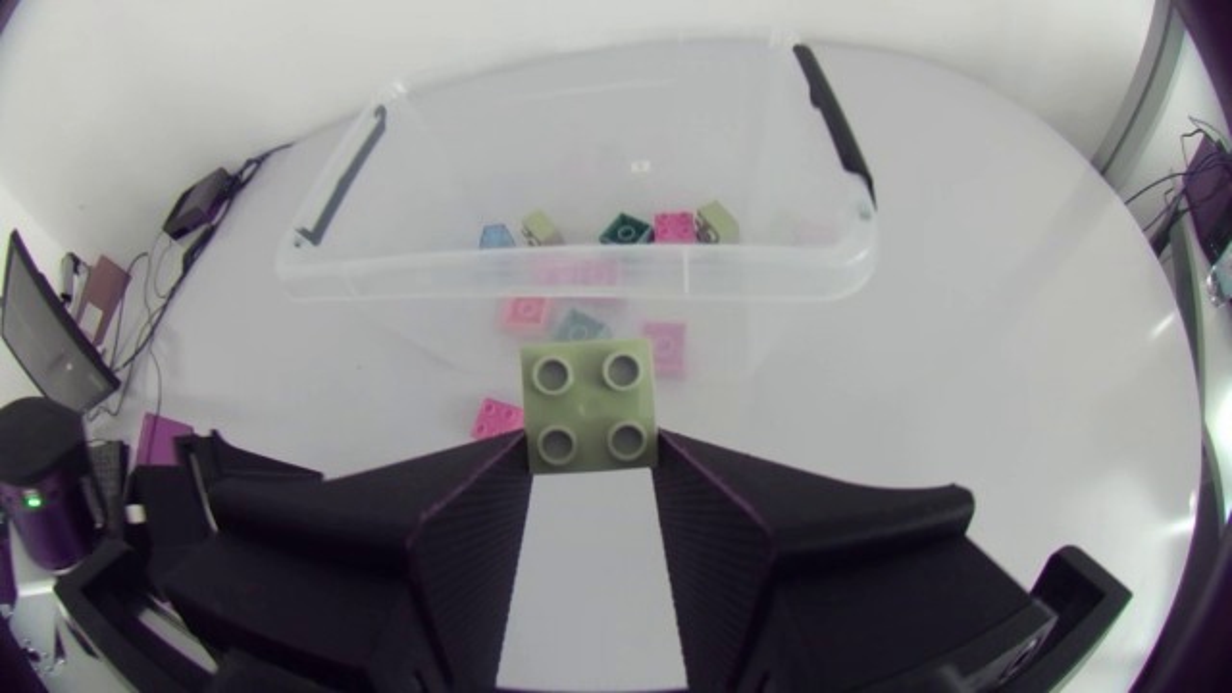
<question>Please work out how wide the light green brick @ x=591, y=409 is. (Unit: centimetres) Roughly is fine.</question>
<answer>3 cm</answer>
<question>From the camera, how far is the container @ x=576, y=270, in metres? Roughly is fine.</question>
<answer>0.15 m</answer>
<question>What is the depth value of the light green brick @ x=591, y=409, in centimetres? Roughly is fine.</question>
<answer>10 cm</answer>
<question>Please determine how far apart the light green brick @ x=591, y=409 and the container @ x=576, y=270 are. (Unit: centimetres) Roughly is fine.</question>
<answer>6 cm</answer>
